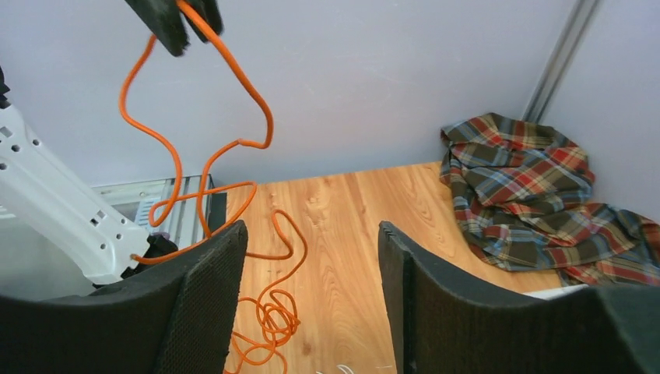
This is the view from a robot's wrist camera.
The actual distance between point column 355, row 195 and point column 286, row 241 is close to 170 millimeters.
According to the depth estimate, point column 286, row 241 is 582 millimeters from the camera.
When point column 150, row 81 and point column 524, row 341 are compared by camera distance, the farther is point column 150, row 81.
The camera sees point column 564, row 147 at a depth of 661 millimeters.
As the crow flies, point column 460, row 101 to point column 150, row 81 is 600 millimeters.
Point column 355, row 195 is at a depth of 667 millimeters.
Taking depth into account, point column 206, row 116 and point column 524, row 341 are 652 millimeters apart.
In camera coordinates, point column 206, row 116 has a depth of 628 millimeters.
